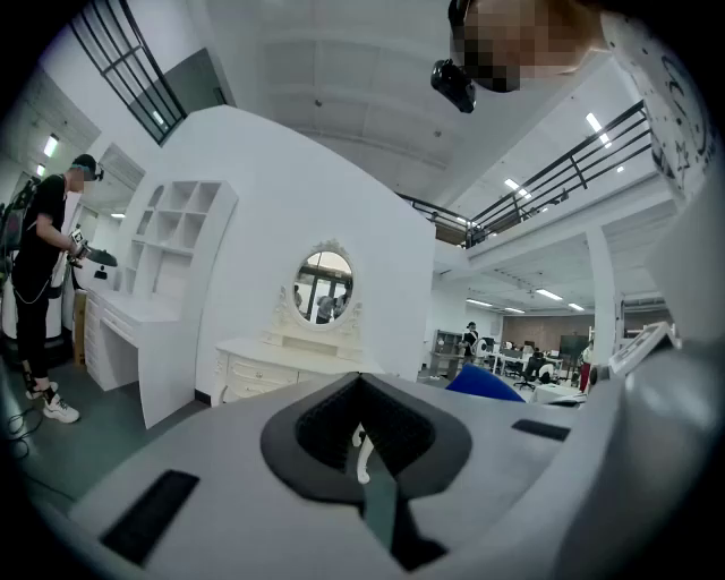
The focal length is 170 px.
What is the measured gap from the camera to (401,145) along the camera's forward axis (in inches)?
149.49

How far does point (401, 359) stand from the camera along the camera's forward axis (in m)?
1.33

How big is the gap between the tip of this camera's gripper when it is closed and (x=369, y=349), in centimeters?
124.0

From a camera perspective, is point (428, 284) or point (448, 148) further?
point (448, 148)

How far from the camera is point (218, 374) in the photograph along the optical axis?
0.72 m

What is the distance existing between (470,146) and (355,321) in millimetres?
5017

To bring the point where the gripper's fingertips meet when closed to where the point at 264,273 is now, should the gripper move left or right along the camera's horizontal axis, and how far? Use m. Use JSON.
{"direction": "left", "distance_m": 0.751}

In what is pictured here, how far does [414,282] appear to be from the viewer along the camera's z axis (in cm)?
142.9

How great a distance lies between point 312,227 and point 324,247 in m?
0.22

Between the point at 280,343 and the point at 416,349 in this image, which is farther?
the point at 416,349

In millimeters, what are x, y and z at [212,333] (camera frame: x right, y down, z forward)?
(-1196, 351, 1117)

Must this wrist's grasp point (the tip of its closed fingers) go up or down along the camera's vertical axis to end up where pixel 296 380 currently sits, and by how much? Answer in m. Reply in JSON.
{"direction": "down", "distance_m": 0.417}

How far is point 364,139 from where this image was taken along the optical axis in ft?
12.61

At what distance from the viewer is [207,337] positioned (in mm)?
1106

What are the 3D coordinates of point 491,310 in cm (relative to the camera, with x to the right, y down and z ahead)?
(461.4, 72.8, 518.7)

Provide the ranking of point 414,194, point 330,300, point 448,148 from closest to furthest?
1. point 330,300
2. point 448,148
3. point 414,194

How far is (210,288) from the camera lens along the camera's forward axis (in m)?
1.14

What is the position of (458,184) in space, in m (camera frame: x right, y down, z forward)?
(2.702, -2.940, 3.919)

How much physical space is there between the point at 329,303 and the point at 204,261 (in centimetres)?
104.9

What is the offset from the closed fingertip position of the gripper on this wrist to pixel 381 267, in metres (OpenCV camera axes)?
(0.162, -0.237, 1.270)

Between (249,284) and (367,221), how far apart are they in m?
1.09

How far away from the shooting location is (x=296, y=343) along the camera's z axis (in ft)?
3.59

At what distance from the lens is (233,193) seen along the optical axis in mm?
1175

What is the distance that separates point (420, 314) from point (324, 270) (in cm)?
88.0

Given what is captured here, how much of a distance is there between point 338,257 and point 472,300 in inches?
207.13

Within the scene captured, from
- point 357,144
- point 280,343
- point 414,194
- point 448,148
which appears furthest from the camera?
point 414,194

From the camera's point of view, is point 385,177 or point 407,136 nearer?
point 407,136
